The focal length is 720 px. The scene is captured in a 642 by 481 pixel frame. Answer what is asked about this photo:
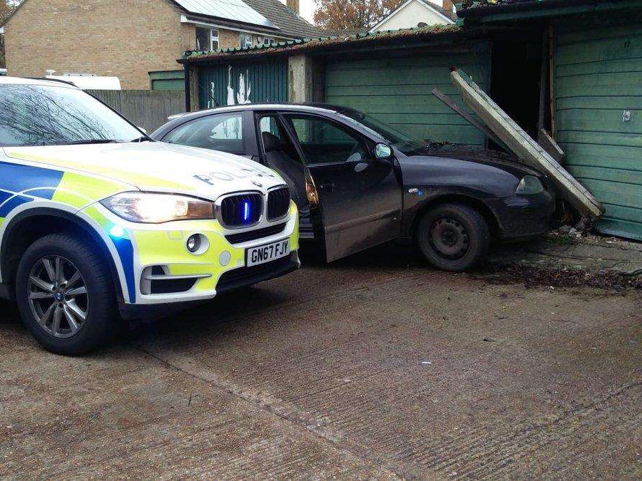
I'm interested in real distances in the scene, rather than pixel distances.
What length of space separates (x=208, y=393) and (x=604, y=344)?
106 inches

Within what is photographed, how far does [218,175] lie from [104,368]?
144 centimetres

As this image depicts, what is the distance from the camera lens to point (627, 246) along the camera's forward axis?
771 centimetres

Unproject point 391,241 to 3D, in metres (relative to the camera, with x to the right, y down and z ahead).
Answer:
(0.71, 0.01, 7.28)

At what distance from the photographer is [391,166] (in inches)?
269

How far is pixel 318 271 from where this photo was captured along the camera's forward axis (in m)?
7.18

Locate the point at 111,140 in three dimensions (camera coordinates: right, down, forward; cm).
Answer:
(-162, -78, 549)

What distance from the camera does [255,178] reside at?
5.03m

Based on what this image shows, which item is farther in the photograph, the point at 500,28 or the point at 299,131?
the point at 500,28

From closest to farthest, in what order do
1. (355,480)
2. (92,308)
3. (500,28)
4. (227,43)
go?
(355,480), (92,308), (500,28), (227,43)

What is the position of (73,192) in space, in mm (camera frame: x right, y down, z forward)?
(-1534, -297, 4401)

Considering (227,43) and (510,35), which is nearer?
(510,35)

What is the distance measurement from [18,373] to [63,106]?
229 centimetres

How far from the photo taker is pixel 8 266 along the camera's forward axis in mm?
4704

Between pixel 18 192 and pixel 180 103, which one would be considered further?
pixel 180 103

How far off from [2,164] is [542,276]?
4864 mm

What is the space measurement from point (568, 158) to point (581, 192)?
0.76m

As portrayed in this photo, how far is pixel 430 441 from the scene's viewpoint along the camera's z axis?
11.4ft

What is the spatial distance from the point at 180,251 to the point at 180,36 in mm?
24632

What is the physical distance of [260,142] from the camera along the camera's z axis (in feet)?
22.9

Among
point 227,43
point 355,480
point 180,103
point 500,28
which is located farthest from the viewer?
point 227,43

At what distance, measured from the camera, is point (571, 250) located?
7.61 metres

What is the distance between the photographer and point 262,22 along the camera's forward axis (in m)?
31.4
